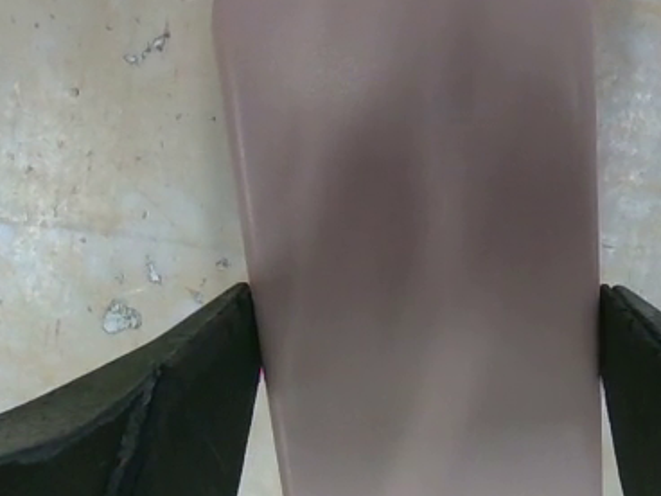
farther item, pixel x=579, y=146 vs pixel x=166, y=297: pixel x=166, y=297
farther item, pixel x=141, y=336 vs pixel x=590, y=187: pixel x=141, y=336
camera depth of pixel x=507, y=394: 5.4 inches
viewer distance to pixel x=573, y=398: 5.4 inches
lens-to-pixel x=365, y=166 distance: 5.0 inches
distance between pixel x=141, y=336 and pixel x=573, y=398: 4.0 inches
